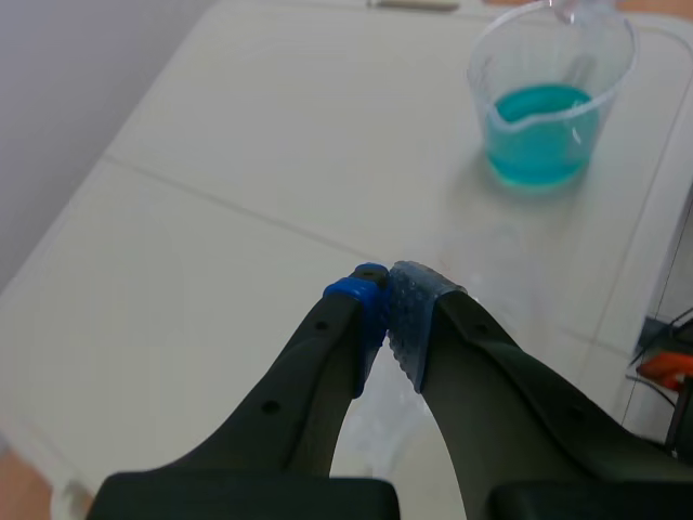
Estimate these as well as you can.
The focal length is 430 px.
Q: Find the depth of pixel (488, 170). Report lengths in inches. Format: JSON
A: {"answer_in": 12.9}
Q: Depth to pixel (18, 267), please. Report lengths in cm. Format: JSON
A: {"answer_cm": 45.9}
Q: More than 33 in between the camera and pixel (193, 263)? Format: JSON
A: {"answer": false}
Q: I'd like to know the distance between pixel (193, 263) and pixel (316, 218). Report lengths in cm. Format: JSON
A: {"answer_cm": 12.2}
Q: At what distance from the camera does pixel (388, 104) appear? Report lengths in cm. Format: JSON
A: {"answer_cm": 38.7}
